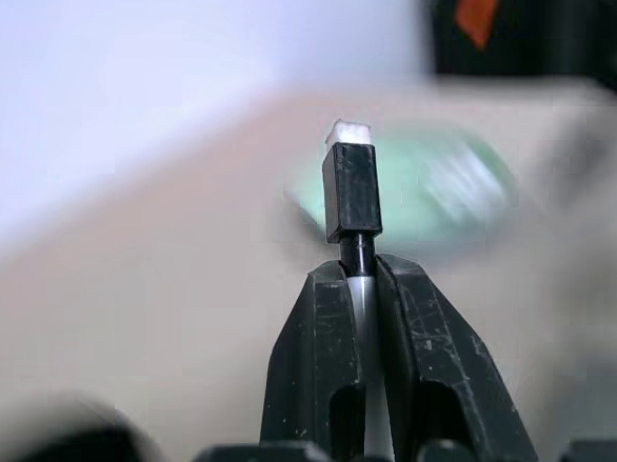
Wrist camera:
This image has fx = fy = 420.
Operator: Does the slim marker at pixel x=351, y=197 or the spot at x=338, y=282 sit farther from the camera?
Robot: slim marker at pixel x=351, y=197
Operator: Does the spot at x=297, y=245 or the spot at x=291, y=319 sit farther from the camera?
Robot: spot at x=297, y=245
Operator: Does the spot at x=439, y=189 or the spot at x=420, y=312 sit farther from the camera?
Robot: spot at x=439, y=189
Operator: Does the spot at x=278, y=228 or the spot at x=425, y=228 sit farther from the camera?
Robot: spot at x=278, y=228
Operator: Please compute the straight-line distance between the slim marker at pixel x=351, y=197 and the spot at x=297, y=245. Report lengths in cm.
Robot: 29.7
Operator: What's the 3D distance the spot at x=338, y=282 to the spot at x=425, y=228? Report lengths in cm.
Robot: 29.8
